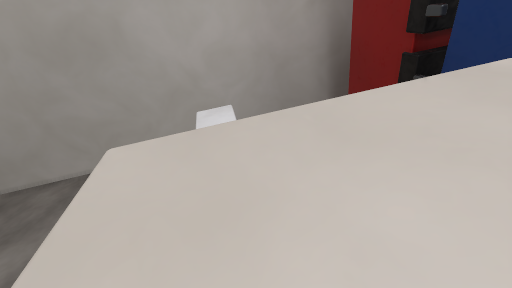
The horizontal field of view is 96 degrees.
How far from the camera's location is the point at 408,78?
1.07 metres

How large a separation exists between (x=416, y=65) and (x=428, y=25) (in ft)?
0.51

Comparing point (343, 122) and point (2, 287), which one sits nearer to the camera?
point (343, 122)

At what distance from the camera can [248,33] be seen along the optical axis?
168.6 centimetres

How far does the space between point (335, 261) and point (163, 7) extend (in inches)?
70.62

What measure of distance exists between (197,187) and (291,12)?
1782 millimetres

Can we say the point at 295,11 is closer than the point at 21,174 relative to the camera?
Yes

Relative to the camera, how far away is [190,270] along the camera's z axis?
0.516ft

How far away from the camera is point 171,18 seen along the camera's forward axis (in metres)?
1.55

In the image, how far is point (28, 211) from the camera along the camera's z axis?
1.64m

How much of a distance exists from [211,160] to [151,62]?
1.66m

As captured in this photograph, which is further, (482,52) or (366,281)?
(482,52)

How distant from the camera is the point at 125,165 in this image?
0.29 m

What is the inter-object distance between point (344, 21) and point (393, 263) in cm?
201.8

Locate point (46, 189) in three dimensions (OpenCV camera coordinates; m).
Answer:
(-1.677, 0.364, 1.853)

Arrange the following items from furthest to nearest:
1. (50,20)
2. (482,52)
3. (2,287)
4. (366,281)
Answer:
(50,20) → (2,287) → (482,52) → (366,281)

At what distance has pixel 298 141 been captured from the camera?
27.7 cm

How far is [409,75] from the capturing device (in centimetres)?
105.9

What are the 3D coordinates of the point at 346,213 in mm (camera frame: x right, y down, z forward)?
(69, 53, 178)

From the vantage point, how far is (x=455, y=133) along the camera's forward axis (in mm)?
243

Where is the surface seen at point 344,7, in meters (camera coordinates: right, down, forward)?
(0.662, -1.021, 1.731)

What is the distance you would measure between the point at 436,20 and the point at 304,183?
3.680ft

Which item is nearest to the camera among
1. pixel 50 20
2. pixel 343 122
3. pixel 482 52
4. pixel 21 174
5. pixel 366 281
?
pixel 366 281
